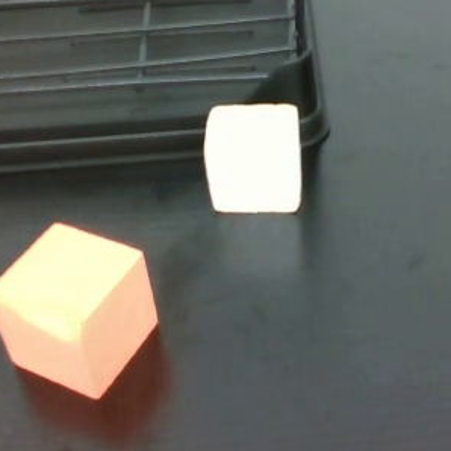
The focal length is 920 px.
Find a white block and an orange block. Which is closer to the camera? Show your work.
White block: pixel (253, 143), depth ≈ 37.1 cm
Orange block: pixel (74, 311), depth ≈ 29.8 cm
Depths: 29.8 < 37.1
Closer: orange block
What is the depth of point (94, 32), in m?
0.471
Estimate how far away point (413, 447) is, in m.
0.300
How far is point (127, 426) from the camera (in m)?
0.309
